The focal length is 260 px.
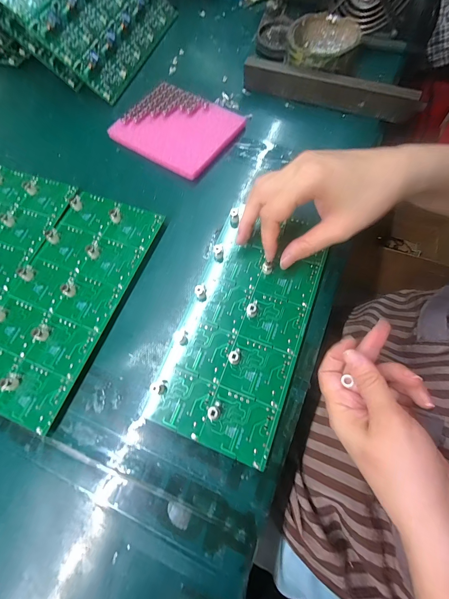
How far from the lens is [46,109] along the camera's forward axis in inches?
14.64

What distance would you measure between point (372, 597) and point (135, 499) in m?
0.241

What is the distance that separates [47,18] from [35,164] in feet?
0.549

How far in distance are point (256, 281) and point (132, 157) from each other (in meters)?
0.230

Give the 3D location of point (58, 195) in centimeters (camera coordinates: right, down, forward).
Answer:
(-19.0, -11.9, 30.1)

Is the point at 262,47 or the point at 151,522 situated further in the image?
the point at 262,47

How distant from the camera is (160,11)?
16.07 inches

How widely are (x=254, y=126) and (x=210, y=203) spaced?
0.436 ft

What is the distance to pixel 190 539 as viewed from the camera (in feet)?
0.619

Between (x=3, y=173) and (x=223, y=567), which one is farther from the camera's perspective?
(x=3, y=173)

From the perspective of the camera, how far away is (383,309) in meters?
0.357

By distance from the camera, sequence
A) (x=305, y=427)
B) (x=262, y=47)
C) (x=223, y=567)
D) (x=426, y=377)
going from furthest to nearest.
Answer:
(x=262, y=47)
(x=305, y=427)
(x=426, y=377)
(x=223, y=567)

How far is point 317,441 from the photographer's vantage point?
0.280m

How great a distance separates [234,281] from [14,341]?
8.26 inches

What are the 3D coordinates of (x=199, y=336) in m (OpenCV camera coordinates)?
(-0.023, 0.033, 0.237)

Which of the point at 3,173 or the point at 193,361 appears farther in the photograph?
the point at 3,173

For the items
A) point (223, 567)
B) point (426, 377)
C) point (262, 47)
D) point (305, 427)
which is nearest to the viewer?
point (223, 567)

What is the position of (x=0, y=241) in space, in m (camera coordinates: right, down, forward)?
(-0.240, -0.062, 0.282)

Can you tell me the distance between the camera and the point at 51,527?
0.640 ft

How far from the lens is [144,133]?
326 millimetres

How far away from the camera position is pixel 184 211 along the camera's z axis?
299mm

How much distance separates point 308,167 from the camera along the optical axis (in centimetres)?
19.8

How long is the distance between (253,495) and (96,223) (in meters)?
0.293
